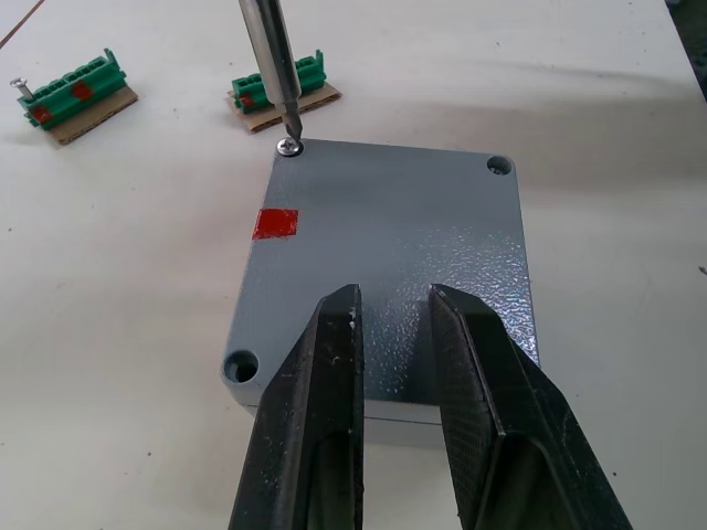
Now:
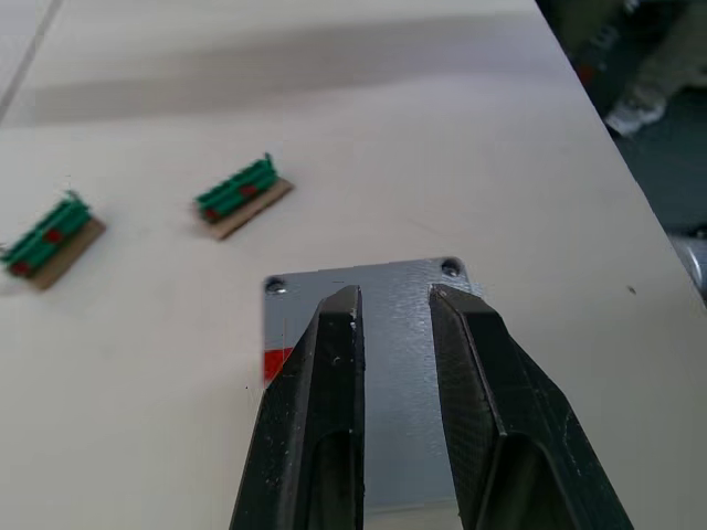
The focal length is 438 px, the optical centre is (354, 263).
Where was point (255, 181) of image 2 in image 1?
[300, 78]
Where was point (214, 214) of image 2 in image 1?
[250, 103]
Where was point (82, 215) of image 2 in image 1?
[115, 78]
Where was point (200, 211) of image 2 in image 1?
[235, 97]
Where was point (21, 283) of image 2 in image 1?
[39, 133]
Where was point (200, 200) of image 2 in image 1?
[237, 84]
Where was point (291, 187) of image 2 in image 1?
[337, 94]
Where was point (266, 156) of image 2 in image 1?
[318, 54]
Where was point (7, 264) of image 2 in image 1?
[27, 108]
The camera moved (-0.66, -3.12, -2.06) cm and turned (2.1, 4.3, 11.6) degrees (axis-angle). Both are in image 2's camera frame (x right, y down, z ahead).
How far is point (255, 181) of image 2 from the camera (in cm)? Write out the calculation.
Match in image 1: (300, 78)
Lens distortion: small
Corrected for the turn = (300, 78) rotated by (-2.1, -4.3, -11.6) degrees = (233, 112)
Parallax in y = 112 - 181 = -69 px
Pixels from centre = 112 - 263 = -151 px
Depth = (focal length * move down - pixels from centre * move ahead) / parallax = (438 * (-3.12) - (-151) * (-2.06)) / (-69) = (-1366.56 - 311.06) / (-69) = -1677.62 / (-69) = 24.3 cm
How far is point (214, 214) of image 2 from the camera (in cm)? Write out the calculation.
Match in image 1: (250, 103)
Lens distortion: small
Corrected for the turn = (250, 103) rotated by (-2.1, -4.3, -11.6) degrees = (187, 145)
Parallax in y = 145 - 214 = -69 px
Pixels from centre = 145 - 263 = -118 px
Depth = (focal length * move down - pixels from centre * move ahead) / parallax = (438 * (-3.12) - (-118) * (-2.06)) / (-69) = (-1366.56 - 243.08) / (-69) = -1609.64 / (-69) = 23.3 cm
